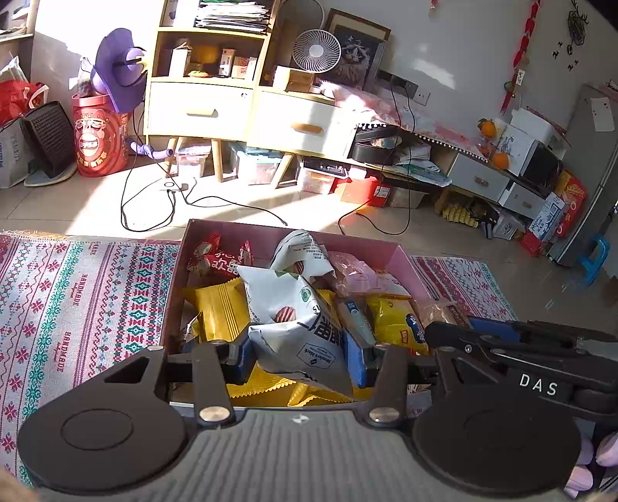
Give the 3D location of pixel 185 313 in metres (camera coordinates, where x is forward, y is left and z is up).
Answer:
(0.211, 0.089, -0.039)

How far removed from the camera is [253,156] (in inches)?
40.70

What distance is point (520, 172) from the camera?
117.4cm

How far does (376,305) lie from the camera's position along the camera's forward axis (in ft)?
0.89

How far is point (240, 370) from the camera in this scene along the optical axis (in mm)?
99

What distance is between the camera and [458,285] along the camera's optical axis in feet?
1.27

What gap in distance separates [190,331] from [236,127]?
2.939 feet

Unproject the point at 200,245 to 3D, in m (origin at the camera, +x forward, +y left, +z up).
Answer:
(0.270, 0.097, 0.018)

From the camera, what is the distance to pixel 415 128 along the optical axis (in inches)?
39.23

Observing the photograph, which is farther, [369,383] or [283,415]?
[369,383]

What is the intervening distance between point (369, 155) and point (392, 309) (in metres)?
0.93

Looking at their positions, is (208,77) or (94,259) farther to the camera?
(208,77)

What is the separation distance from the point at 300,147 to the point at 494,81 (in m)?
1.23

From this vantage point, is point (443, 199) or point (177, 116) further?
point (443, 199)

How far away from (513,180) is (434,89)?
659mm

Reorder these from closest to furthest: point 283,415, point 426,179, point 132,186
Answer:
point 283,415, point 132,186, point 426,179

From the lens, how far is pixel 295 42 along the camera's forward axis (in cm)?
81.9

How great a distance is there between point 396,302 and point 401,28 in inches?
52.28

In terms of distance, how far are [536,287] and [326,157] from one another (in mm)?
1396

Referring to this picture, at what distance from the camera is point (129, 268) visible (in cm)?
25.5

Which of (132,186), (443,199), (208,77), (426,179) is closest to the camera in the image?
(208,77)

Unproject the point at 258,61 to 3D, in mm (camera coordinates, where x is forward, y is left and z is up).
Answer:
(757, 133, 655)

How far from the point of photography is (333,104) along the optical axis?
2.946 feet
